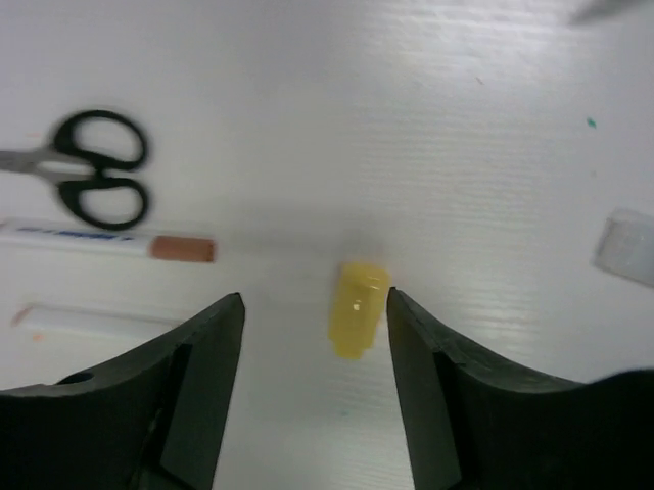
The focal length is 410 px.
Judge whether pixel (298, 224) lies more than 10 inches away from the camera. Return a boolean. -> False
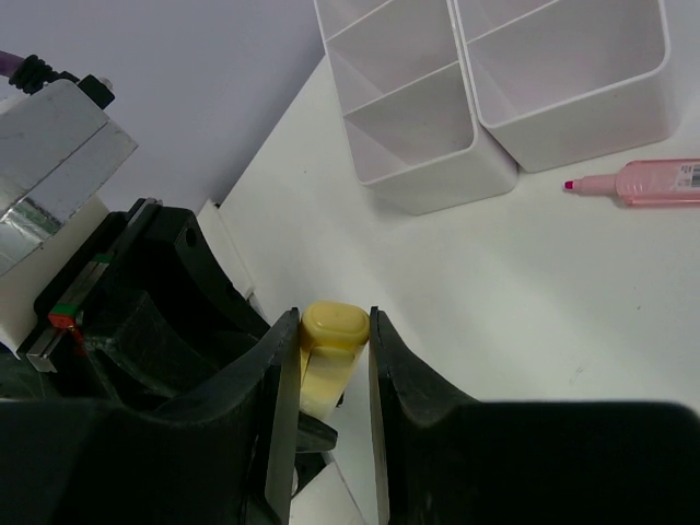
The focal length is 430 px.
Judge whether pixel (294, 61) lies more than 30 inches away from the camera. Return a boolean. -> False
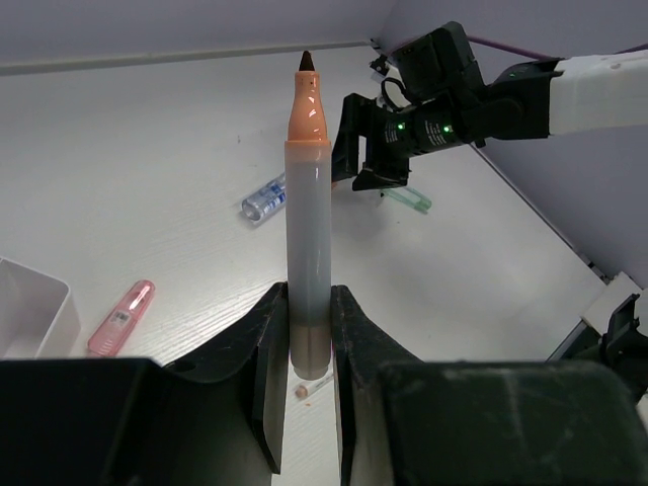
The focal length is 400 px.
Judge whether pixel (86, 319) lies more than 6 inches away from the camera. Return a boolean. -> True
